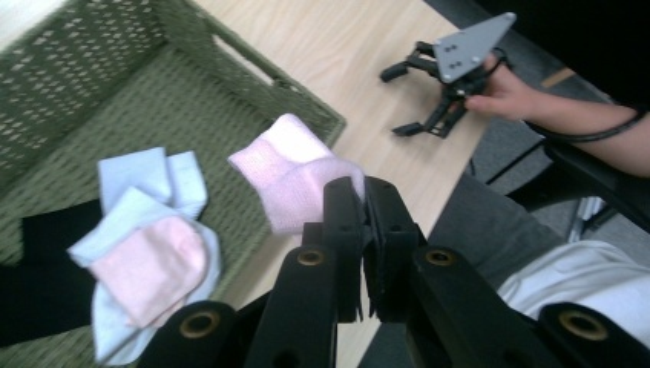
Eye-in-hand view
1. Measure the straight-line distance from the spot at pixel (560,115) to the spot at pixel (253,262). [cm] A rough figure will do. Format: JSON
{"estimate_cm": 44}
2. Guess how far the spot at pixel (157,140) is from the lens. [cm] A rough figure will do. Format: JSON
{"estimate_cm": 39}
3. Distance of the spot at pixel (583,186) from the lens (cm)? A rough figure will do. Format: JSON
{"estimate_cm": 53}
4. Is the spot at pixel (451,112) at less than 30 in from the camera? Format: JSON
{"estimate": true}
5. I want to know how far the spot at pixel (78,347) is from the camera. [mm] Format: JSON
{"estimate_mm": 327}
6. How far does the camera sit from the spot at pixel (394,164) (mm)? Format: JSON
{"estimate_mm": 465}
